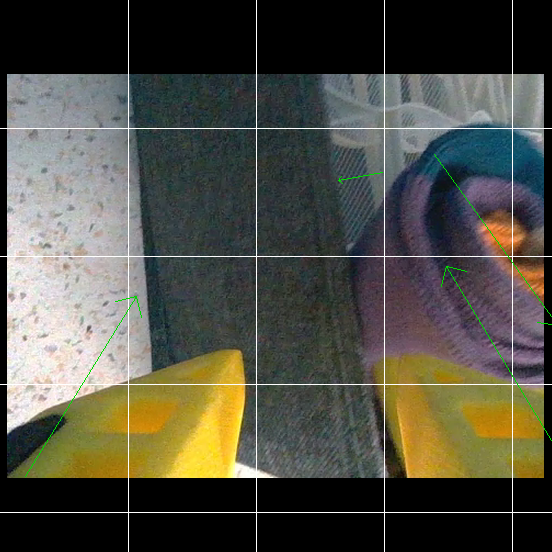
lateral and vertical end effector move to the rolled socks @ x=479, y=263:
Right by 0.03 metres / up by 0.03 metres
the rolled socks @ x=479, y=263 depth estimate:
0.09 metres
